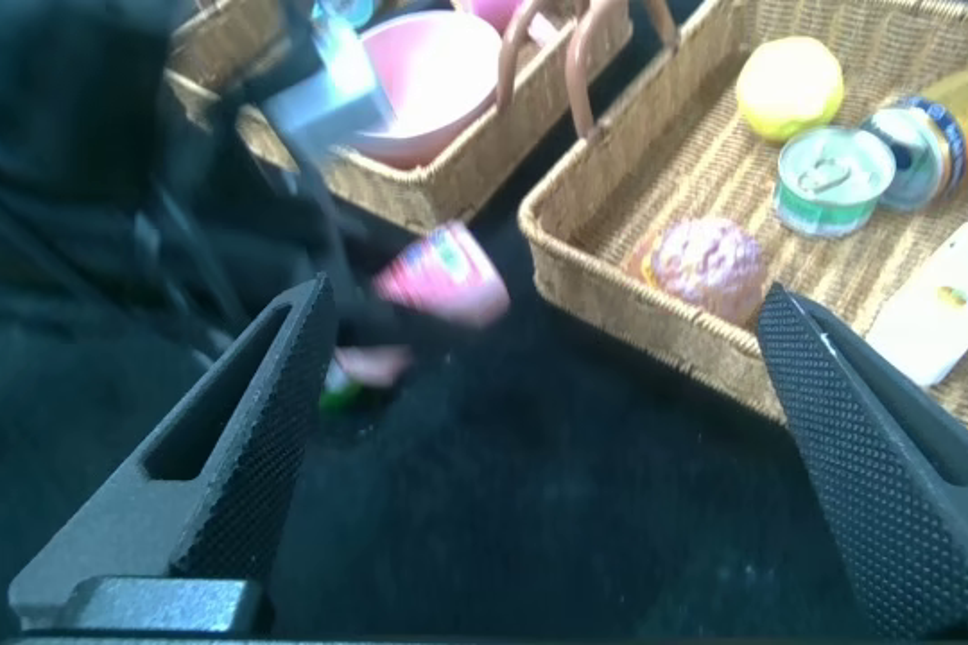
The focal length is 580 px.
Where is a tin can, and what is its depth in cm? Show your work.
Position in the image: (836, 160)
Edge pixels: (834, 128), (834, 235)
Span in pixels = 235 - 128 = 107 px
True span: about 7.1 cm
Depth = focal length * true span / span in pixels = 580 * 7.1 / 107 = 38.5 cm
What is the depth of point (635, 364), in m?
0.368
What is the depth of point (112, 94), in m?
0.179
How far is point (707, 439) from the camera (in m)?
0.332
